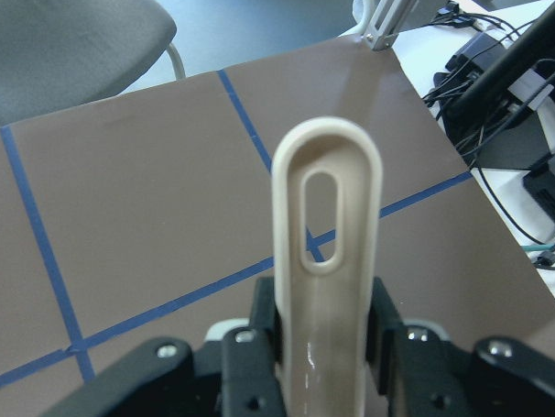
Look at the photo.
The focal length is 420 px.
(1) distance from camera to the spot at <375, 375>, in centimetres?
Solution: 13.0 centimetres or so.
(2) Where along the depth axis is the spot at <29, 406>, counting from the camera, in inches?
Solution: It's roughly 13.5 inches from the lens.
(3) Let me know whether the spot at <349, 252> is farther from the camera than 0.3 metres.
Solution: nope
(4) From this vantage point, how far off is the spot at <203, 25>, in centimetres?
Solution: Its depth is about 153.7 centimetres.
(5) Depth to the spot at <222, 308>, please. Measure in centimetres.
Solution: 40.8 centimetres or so.
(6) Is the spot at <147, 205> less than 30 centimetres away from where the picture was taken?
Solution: nope
